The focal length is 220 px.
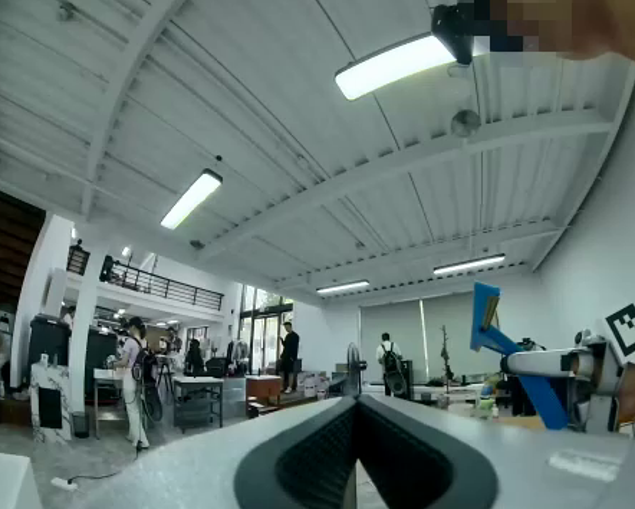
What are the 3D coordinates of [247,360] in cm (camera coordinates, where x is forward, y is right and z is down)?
(592.6, -218.2, 309.6)

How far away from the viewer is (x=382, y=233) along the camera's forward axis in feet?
10.189

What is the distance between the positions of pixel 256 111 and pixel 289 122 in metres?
0.276

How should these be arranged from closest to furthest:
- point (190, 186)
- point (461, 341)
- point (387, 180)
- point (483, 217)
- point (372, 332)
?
point (190, 186)
point (387, 180)
point (483, 217)
point (461, 341)
point (372, 332)

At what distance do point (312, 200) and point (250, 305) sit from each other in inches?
190.57

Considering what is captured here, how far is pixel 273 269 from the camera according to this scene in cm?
452.9

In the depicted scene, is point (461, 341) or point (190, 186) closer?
point (190, 186)

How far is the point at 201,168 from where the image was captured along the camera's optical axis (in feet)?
7.019

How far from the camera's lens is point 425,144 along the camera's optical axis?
1.669 metres

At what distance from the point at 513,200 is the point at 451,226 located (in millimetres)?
918

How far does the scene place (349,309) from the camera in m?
5.519

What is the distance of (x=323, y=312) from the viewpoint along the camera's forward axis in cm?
588.0

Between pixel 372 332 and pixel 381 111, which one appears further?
pixel 372 332

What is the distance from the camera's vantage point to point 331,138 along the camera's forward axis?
1820mm

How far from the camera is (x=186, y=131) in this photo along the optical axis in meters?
1.730

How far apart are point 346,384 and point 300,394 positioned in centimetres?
117.1

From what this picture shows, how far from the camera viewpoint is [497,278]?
395.0cm

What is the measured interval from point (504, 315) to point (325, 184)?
473.3cm

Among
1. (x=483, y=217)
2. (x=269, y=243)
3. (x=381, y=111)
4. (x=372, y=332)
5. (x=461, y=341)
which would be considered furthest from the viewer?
(x=372, y=332)

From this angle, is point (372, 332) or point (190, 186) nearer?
point (190, 186)

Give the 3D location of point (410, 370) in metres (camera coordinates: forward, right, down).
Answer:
(4.199, 2.113, 2.651)

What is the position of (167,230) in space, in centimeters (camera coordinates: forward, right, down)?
(318.6, -237.5, -43.7)

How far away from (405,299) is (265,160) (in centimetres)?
443.6
